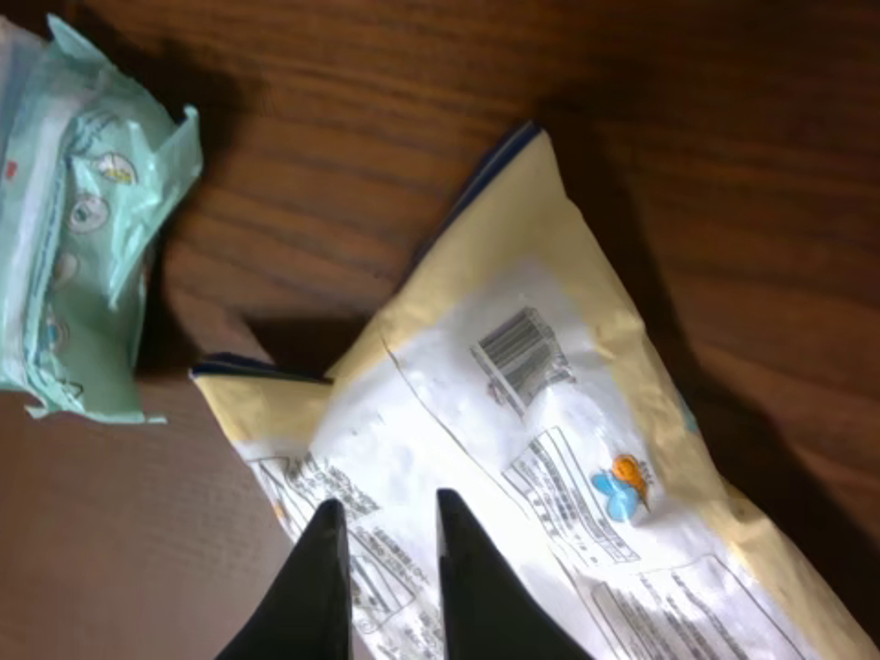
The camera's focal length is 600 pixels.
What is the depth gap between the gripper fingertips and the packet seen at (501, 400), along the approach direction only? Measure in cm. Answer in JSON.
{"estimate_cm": 6.2}
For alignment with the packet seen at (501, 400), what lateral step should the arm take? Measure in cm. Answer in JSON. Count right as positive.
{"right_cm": 3.3}
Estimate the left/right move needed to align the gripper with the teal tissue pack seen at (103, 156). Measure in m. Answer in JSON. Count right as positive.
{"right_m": -0.073}
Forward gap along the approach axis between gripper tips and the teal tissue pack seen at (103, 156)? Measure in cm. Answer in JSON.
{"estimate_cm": 9.2}
